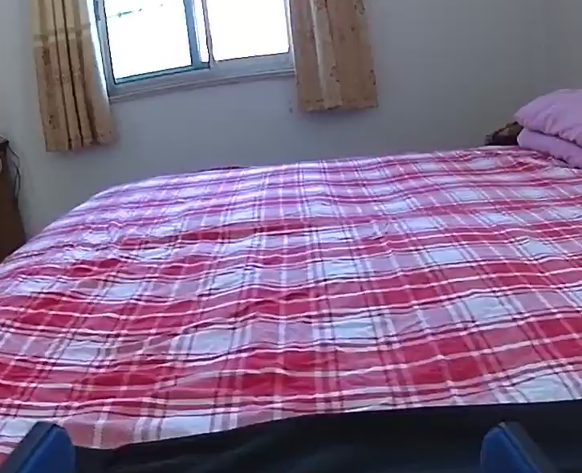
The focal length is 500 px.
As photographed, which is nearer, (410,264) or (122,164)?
(410,264)

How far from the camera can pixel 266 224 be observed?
37.35 inches

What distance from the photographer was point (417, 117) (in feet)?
7.576

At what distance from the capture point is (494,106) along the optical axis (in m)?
2.281

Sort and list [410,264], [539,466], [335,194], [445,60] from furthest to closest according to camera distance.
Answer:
[445,60], [335,194], [410,264], [539,466]

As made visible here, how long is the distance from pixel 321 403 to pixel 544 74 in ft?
7.981

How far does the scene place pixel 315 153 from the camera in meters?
2.375

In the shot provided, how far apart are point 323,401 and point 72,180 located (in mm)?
2348

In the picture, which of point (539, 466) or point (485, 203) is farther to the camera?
point (485, 203)

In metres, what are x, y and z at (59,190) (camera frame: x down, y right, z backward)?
(-0.265, -1.229, -2.416)

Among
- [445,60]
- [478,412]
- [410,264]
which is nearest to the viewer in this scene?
[478,412]

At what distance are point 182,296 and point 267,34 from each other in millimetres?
1961

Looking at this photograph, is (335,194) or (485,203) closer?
(485,203)

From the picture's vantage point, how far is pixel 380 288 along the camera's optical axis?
0.637 m

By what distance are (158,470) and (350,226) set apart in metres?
0.620

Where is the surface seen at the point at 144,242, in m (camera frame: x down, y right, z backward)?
(0.010, -0.280, -0.909)

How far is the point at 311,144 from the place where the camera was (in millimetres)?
2363

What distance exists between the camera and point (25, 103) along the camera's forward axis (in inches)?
89.98

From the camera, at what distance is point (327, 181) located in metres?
1.270

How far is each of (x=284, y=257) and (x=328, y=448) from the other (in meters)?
0.438

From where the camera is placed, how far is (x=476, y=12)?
215.4 cm

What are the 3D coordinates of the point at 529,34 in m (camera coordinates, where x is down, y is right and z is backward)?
(-1.062, 1.225, -2.174)

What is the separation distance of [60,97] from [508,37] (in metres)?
2.247
